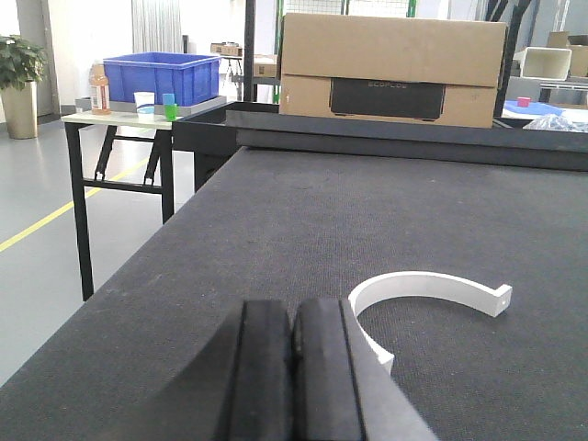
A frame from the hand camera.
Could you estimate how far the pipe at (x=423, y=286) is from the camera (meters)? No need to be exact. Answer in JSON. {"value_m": 0.45}
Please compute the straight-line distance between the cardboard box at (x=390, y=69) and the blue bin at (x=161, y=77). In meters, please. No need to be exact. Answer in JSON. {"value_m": 0.93}
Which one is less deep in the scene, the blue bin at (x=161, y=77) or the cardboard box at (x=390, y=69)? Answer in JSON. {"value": "cardboard box"}
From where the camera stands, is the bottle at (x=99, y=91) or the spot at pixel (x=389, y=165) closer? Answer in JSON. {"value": "spot at pixel (x=389, y=165)"}
